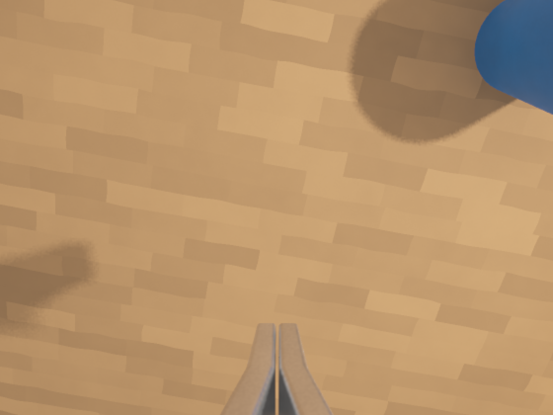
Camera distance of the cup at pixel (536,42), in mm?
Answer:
169 mm.
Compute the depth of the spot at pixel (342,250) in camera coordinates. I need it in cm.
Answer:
29.4 cm.
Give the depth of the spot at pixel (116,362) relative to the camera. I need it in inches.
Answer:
13.1 in.
